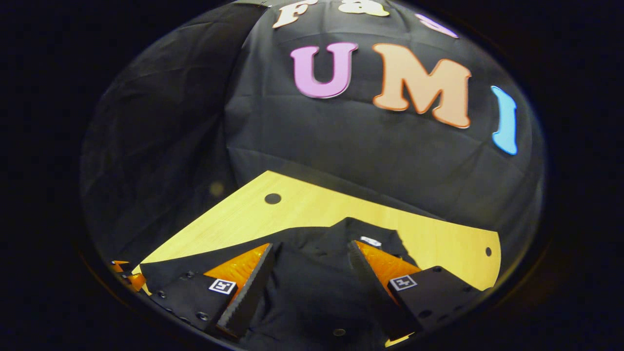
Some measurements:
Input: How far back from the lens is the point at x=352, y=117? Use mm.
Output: roughly 531 millimetres
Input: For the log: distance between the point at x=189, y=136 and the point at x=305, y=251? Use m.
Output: roughly 0.819 metres
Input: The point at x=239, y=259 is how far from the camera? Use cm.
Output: roughly 11.0 centimetres
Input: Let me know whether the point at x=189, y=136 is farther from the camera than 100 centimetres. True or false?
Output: false
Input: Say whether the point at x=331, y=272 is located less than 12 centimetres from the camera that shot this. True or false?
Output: false
